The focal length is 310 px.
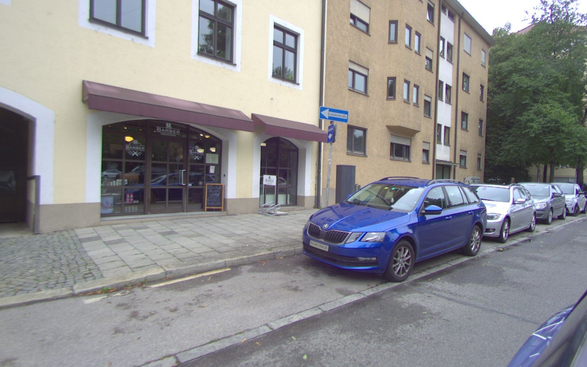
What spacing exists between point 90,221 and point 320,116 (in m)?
5.91

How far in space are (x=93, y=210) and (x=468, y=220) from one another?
26.8 ft

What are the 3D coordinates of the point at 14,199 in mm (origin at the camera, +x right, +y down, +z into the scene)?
(-7804, 439, 8700)

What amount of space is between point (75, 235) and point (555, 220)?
1562cm

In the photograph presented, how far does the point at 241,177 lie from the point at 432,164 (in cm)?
1408

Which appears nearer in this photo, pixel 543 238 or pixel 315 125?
pixel 543 238

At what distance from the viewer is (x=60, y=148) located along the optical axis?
6.90m

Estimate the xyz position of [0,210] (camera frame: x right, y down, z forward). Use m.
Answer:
(-8.00, 0.70, 8.50)

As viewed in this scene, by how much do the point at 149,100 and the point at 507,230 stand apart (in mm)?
9272

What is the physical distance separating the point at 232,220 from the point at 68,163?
13.2ft

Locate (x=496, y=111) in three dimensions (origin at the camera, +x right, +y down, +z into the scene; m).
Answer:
(24.86, -8.47, 38.43)

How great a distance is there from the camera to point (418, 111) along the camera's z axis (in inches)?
672

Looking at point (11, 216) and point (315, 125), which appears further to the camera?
point (315, 125)

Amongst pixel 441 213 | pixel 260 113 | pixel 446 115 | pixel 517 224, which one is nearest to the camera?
pixel 441 213

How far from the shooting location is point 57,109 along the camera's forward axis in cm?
683

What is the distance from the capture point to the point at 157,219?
8.31 metres

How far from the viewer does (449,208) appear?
5.59m

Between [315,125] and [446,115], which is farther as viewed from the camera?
[446,115]

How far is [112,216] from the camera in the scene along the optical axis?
7798 mm

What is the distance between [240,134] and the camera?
10.0 m

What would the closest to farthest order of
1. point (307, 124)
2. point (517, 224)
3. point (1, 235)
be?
1. point (1, 235)
2. point (517, 224)
3. point (307, 124)

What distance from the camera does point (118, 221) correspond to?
25.3ft

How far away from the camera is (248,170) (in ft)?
33.7
